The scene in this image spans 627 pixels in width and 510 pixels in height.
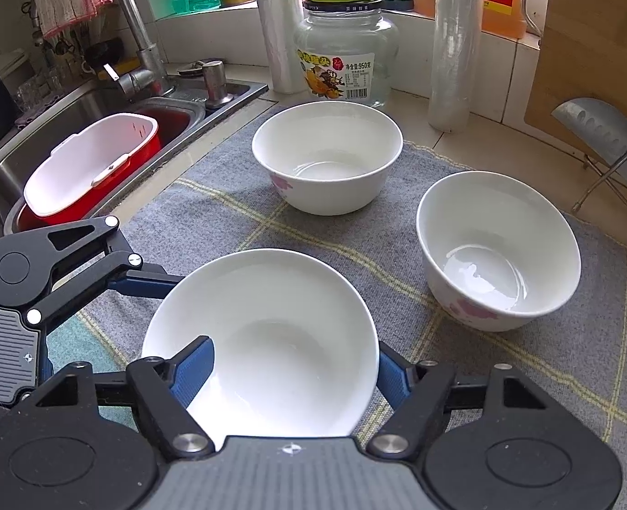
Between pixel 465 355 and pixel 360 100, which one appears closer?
pixel 465 355

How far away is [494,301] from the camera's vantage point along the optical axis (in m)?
0.20

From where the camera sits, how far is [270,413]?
14.2cm

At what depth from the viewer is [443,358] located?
0.611ft

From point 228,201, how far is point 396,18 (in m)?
0.29

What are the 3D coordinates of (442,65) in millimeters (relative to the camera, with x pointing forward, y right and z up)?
(284, 131, 190)

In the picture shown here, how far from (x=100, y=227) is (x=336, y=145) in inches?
8.04

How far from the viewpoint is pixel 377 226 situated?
0.24m

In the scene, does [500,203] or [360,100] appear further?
[360,100]

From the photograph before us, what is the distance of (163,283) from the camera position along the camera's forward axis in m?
0.15

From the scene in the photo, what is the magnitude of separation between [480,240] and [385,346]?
0.485ft

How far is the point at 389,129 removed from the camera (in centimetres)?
24.9

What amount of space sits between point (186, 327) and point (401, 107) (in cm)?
34.7

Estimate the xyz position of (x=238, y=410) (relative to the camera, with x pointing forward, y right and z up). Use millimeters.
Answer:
(143, -34, -72)

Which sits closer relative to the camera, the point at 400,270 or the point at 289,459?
the point at 289,459

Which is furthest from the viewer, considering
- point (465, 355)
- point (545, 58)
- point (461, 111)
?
point (461, 111)

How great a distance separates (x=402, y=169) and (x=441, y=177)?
36 millimetres

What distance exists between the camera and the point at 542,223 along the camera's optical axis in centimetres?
19.0

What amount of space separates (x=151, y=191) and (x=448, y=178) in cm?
27.1

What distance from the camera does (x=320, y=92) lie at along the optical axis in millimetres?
341

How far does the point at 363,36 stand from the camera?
0.28 m

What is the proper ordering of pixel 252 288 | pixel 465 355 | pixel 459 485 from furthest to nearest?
1. pixel 465 355
2. pixel 252 288
3. pixel 459 485

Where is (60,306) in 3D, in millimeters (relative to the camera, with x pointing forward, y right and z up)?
(120, -113, -22)
